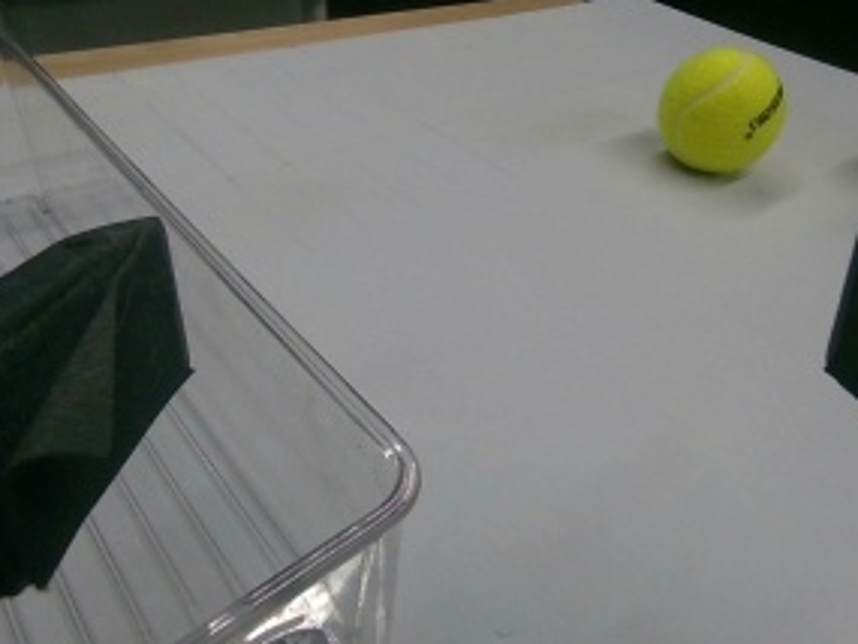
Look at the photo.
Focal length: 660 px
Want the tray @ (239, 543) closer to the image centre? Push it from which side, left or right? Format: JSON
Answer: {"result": "left"}
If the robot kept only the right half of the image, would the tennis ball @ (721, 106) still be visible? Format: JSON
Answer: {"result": "yes"}
